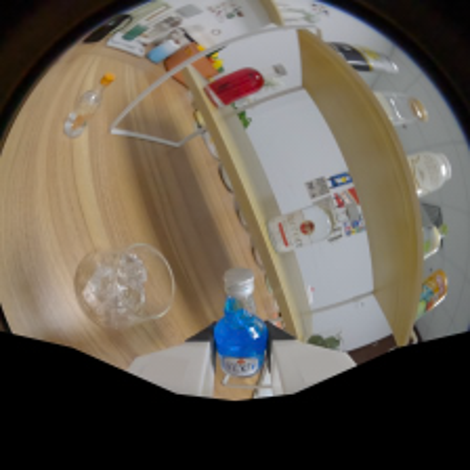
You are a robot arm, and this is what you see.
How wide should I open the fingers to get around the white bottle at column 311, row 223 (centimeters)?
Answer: 3.3 cm
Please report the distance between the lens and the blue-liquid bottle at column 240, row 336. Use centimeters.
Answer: 9.5 cm
